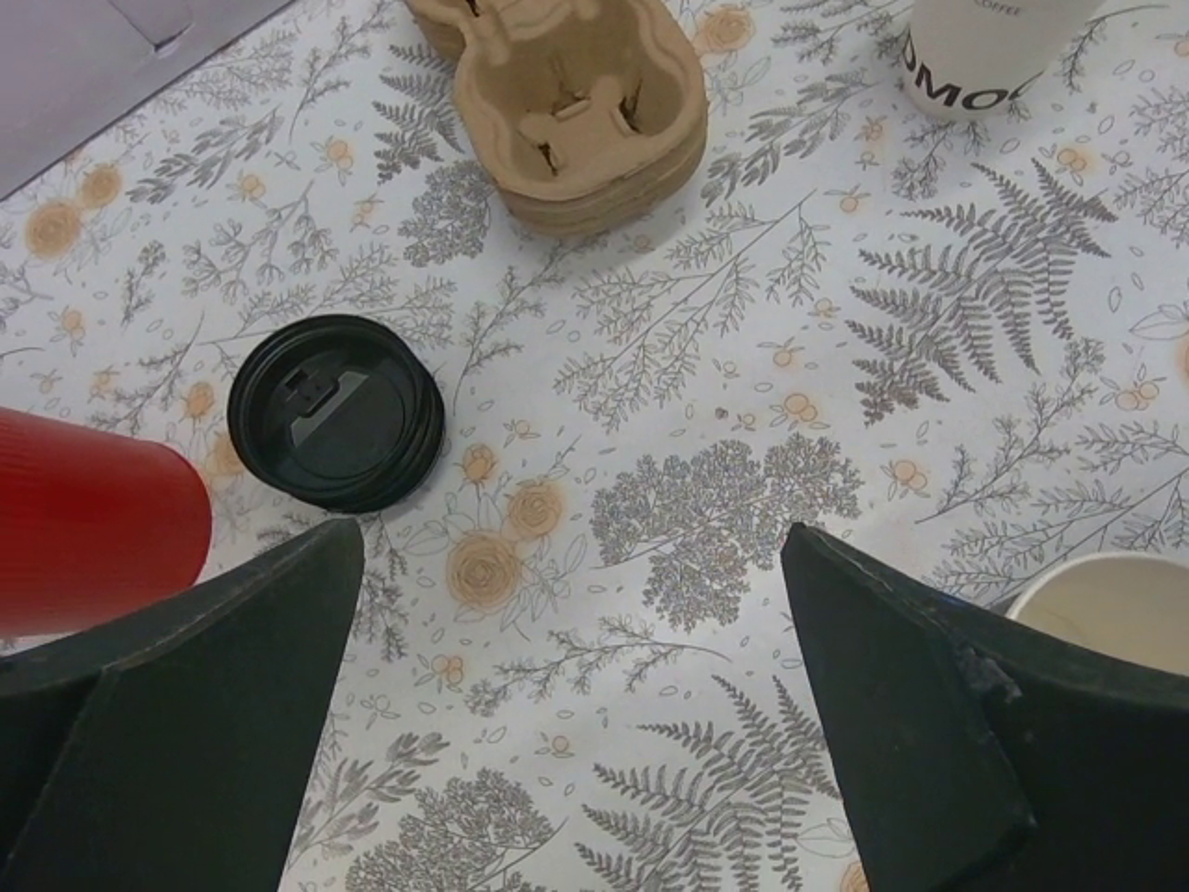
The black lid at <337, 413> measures 102 mm across.
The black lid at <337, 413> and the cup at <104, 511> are 113 mm apart.
